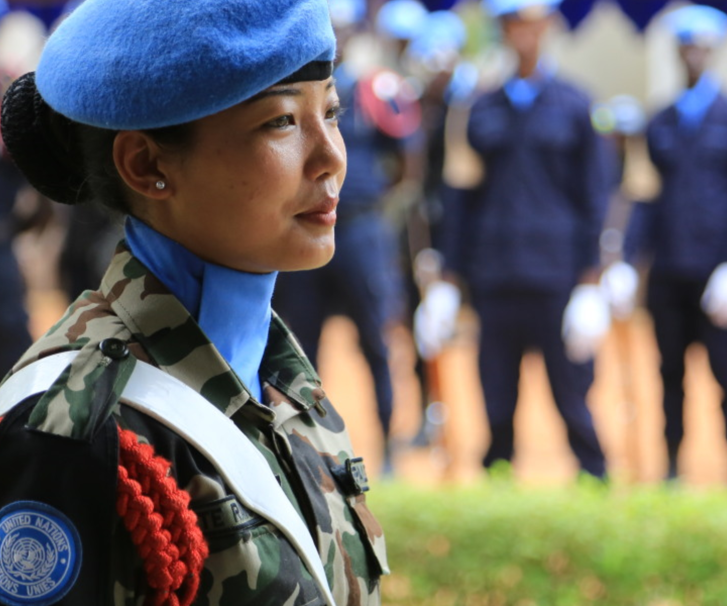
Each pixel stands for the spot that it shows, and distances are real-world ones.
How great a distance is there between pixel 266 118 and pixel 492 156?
8616mm

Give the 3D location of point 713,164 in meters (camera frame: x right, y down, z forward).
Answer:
(1.52, -0.60, 11.87)

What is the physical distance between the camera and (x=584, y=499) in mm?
7437

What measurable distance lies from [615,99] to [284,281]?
36.3 feet

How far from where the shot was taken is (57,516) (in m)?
2.15

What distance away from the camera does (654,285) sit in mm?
12181

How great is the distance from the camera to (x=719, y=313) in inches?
460

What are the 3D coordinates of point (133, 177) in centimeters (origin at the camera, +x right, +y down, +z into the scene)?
(-21, -11, 249)

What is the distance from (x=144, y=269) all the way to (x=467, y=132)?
338 inches

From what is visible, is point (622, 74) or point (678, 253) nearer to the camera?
point (678, 253)

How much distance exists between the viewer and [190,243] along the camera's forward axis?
2555 mm

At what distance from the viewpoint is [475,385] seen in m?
19.5

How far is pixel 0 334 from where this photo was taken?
11.2 meters

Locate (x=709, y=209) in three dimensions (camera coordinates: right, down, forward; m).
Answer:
(1.49, -0.40, 11.85)

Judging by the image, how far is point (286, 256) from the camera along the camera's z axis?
2.54 m

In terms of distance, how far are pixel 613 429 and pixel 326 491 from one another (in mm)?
13917

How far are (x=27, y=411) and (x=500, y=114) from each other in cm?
875

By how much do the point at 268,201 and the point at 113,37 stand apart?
0.75ft

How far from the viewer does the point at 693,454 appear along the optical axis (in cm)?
1484

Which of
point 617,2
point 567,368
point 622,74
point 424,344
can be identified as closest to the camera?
point 567,368

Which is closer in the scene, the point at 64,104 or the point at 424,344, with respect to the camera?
the point at 64,104

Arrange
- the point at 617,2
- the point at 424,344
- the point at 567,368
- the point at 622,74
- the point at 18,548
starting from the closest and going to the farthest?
the point at 18,548 → the point at 567,368 → the point at 424,344 → the point at 617,2 → the point at 622,74

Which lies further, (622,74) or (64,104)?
(622,74)
